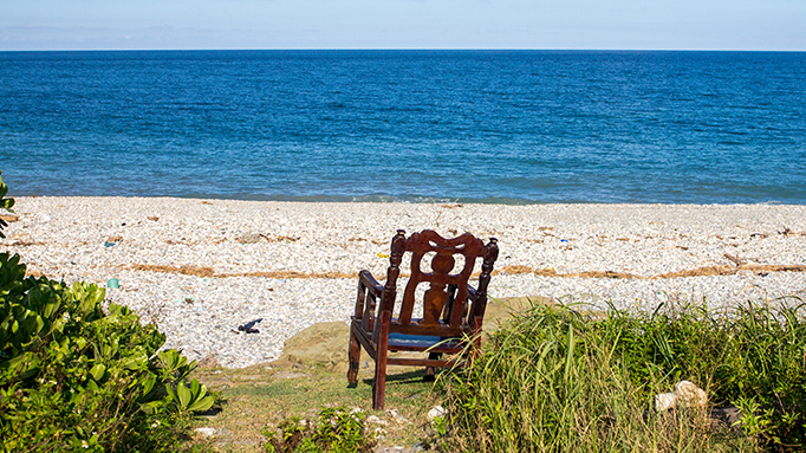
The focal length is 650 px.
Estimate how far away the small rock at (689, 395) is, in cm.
359.2
